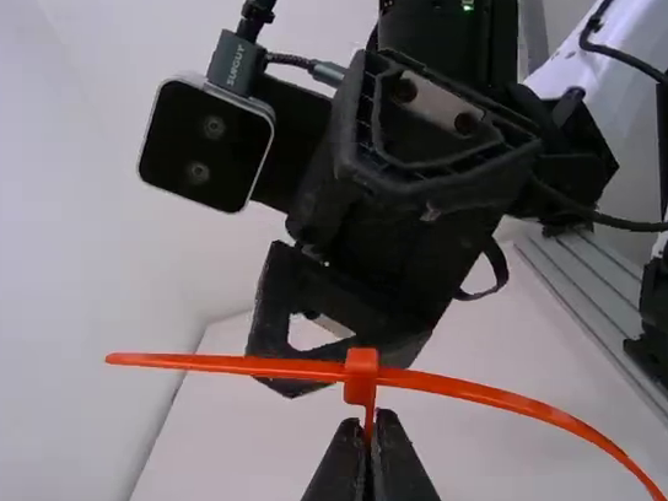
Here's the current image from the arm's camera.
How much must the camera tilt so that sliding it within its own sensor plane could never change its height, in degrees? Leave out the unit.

69

